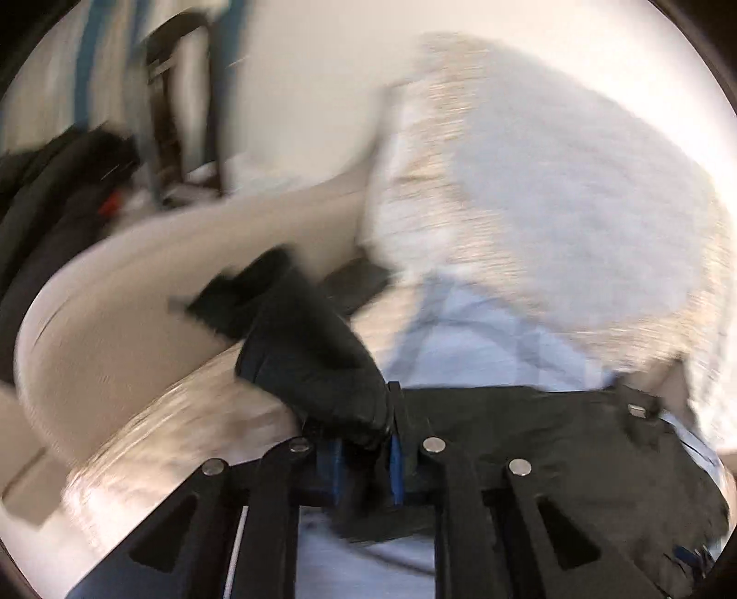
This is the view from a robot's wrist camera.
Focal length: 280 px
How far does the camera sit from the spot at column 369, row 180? 49 cm.
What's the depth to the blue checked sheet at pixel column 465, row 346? 35 cm.
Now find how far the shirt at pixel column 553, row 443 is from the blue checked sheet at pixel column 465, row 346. 17 cm.
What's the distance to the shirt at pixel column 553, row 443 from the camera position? 24 cm.
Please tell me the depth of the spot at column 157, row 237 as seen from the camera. 19 cm.
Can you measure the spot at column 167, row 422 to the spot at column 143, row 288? 12 cm.
